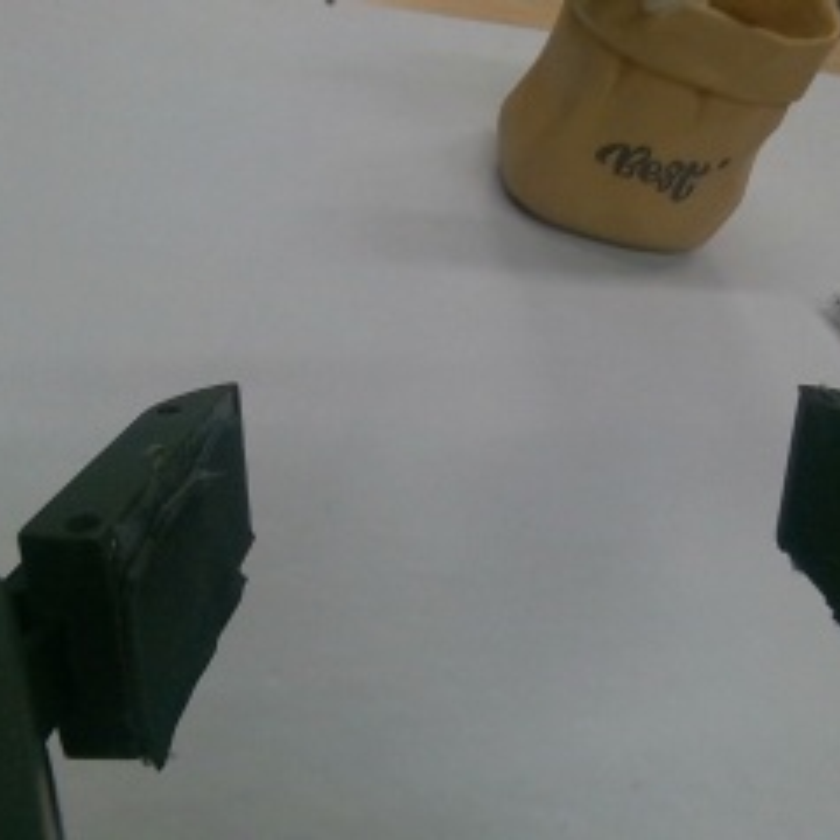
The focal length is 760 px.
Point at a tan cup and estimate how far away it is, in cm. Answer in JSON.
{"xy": [642, 113], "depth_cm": 21.8}
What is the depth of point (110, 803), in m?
0.125
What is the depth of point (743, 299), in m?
0.260
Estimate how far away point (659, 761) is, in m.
0.152
